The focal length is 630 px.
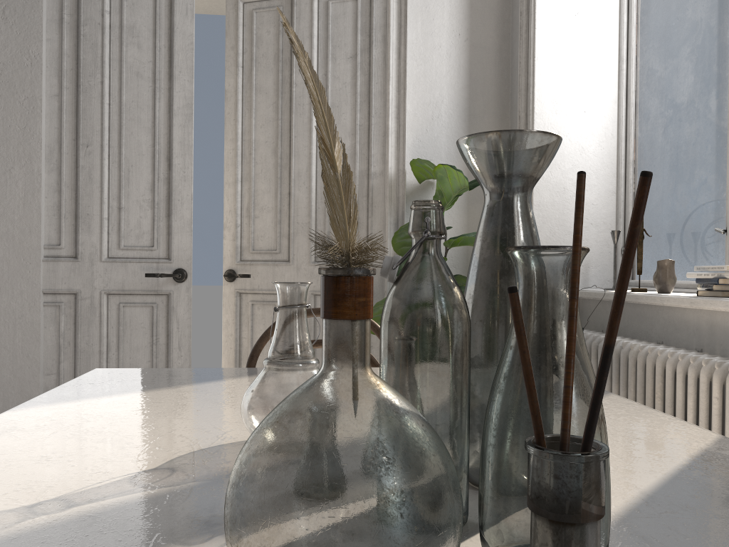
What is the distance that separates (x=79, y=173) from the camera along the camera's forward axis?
3414 millimetres

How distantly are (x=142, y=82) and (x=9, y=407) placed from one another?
1894 mm

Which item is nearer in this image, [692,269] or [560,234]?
[692,269]

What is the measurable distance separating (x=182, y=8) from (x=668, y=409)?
3.10 m

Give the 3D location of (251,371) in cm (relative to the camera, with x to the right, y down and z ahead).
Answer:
(-26, 22, 148)

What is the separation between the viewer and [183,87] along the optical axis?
3473 millimetres

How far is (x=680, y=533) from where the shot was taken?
22.6 inches

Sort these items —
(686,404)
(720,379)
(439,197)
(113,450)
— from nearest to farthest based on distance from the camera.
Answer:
1. (113,450)
2. (720,379)
3. (686,404)
4. (439,197)

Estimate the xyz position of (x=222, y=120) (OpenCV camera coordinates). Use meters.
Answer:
(-9.49, -10.62, 42.19)

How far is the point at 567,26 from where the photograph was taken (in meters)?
3.30

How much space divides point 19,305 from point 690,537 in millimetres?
3532

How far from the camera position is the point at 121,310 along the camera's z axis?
11.4 ft

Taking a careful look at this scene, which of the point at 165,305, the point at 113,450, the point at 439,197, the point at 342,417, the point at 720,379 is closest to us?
the point at 342,417

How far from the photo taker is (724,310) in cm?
211

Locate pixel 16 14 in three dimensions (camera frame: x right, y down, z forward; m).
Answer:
(-1.85, -1.41, 3.36)

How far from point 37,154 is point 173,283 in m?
0.99

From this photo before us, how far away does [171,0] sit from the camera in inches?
137

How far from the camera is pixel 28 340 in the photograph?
11.1ft

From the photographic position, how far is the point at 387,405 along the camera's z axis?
0.39m

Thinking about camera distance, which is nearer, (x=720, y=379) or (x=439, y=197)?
(x=720, y=379)

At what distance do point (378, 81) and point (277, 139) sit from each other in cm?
70

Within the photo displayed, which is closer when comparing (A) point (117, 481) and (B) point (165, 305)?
(A) point (117, 481)

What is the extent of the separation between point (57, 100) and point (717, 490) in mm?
3621
